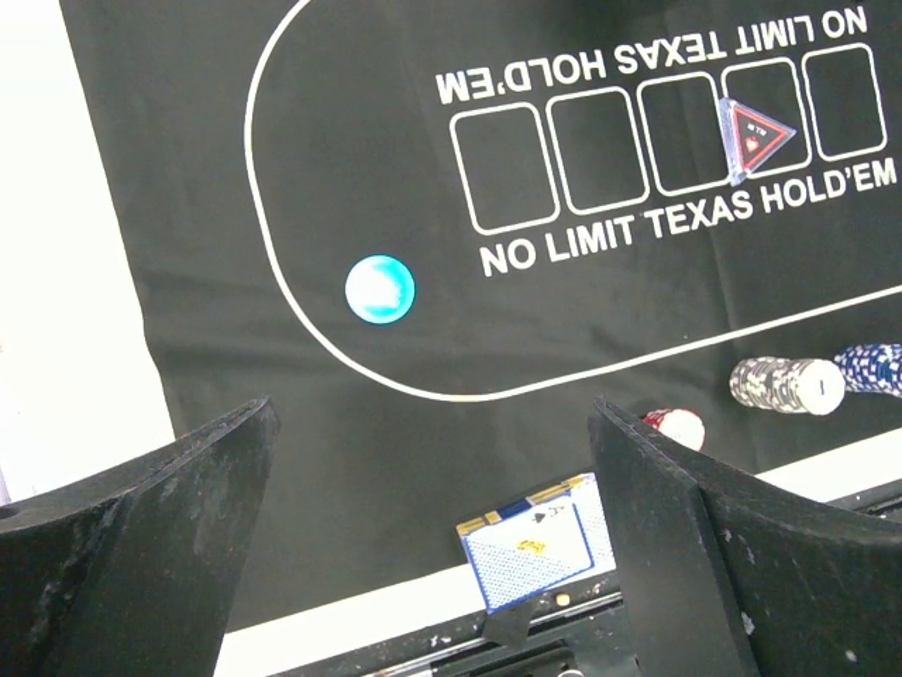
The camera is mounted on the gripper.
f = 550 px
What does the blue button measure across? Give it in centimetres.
5.1 cm
